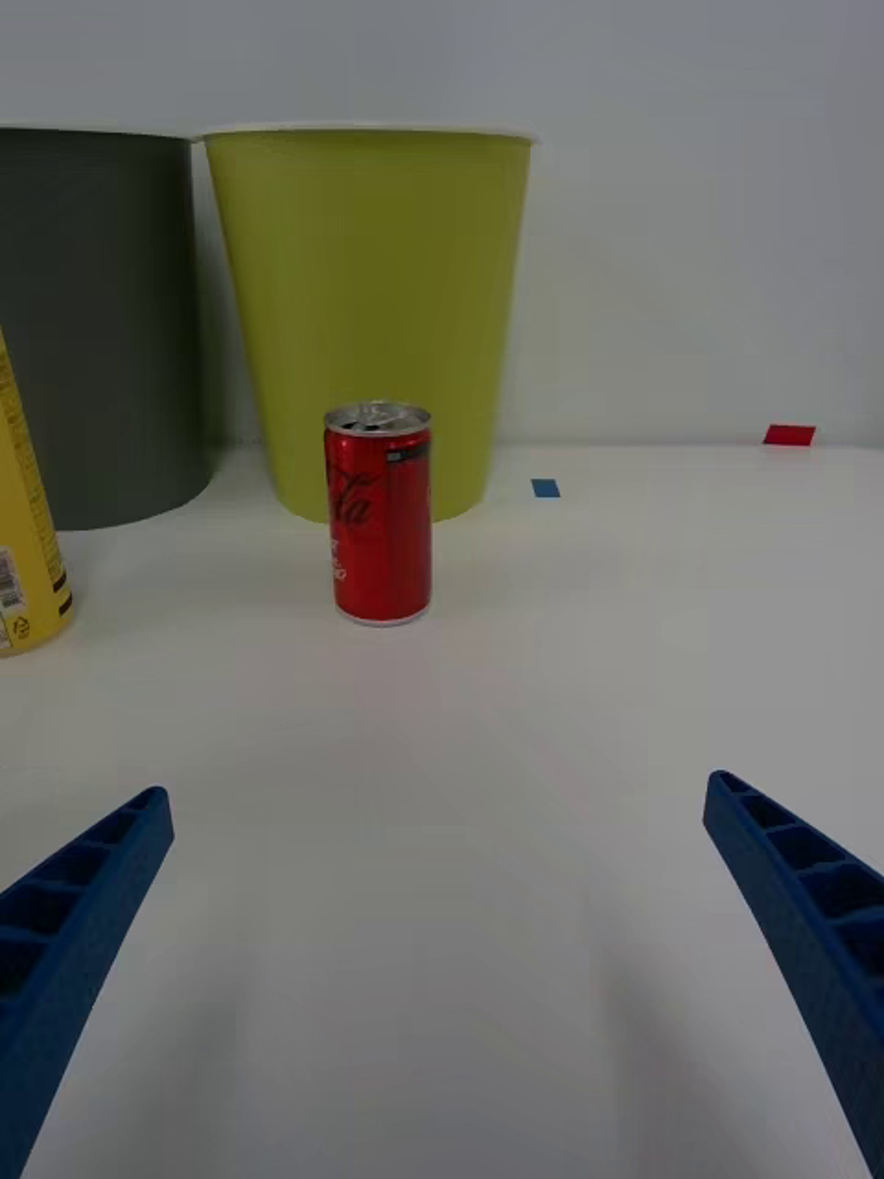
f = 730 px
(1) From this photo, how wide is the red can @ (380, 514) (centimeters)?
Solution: Probably around 5.0cm.
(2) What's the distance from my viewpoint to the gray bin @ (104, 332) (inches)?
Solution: About 16.6in from the camera.
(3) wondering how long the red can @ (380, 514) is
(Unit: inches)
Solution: Around 4.4in long.
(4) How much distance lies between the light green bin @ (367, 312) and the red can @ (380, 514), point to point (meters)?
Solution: Approximately 0.135m.
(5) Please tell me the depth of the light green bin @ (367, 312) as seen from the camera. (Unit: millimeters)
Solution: Around 404mm.
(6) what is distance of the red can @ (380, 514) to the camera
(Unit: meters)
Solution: I'd estimate 0.345m.
